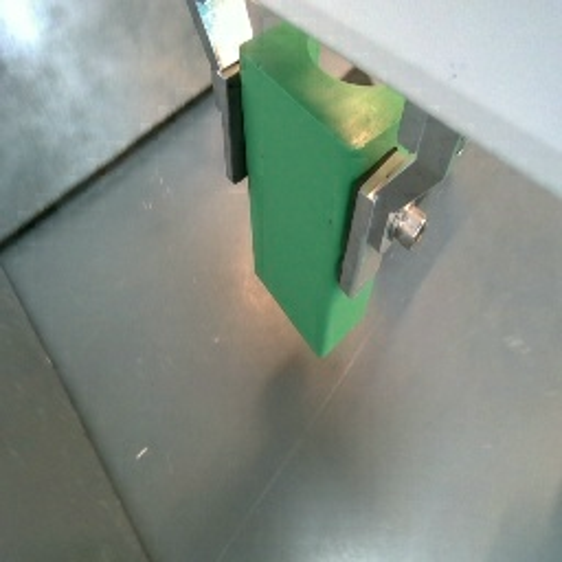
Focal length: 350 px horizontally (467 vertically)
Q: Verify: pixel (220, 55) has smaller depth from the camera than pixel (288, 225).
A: yes
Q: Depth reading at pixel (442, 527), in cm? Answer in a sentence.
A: It's 18.6 centimetres away.
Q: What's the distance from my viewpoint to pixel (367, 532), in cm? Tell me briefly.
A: 18.6 centimetres, roughly.
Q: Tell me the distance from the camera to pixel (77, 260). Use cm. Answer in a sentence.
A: It's about 27.3 centimetres away.
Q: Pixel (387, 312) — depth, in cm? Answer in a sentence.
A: It's about 24.6 centimetres away.
